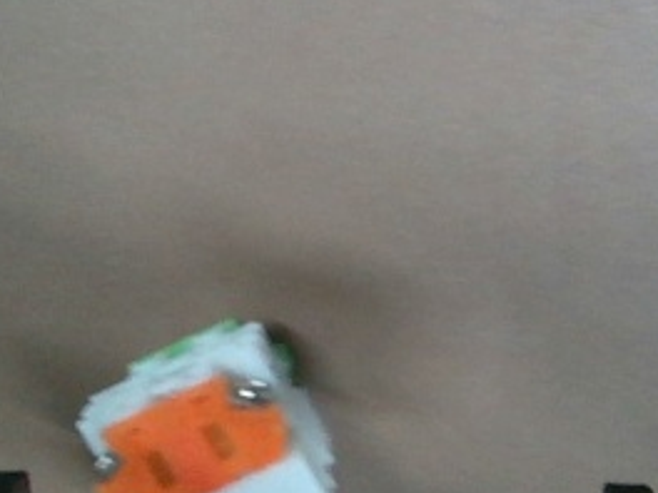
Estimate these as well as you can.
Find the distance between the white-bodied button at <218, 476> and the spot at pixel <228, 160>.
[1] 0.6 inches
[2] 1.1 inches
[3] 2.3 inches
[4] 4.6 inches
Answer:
3
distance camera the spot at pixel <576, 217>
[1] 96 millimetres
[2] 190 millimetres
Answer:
2
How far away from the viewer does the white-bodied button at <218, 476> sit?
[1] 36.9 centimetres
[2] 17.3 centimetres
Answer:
2
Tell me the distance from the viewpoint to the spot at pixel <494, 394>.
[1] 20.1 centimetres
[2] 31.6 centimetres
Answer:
1
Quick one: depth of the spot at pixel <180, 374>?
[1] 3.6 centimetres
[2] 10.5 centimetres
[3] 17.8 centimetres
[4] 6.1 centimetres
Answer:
3
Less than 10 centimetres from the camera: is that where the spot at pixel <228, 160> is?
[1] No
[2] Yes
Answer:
1
